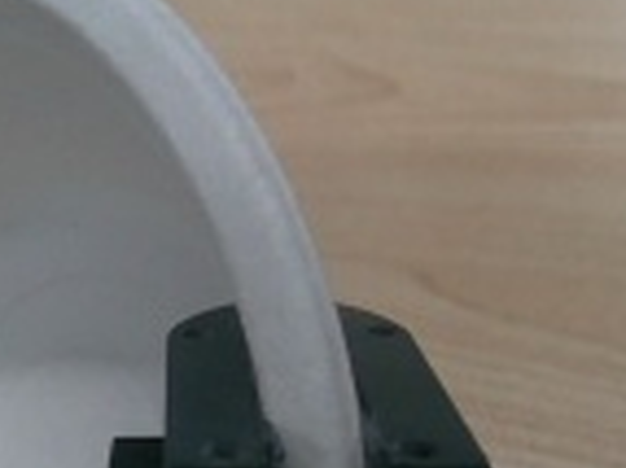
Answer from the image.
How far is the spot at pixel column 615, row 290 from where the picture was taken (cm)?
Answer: Approximately 17.9 centimetres.
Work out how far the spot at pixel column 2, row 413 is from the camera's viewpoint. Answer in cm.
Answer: Approximately 18.5 centimetres.
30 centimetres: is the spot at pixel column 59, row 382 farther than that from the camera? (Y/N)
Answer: N
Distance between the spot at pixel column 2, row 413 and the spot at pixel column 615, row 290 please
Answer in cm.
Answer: Just about 12.0 centimetres.
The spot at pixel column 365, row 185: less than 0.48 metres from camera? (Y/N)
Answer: Y
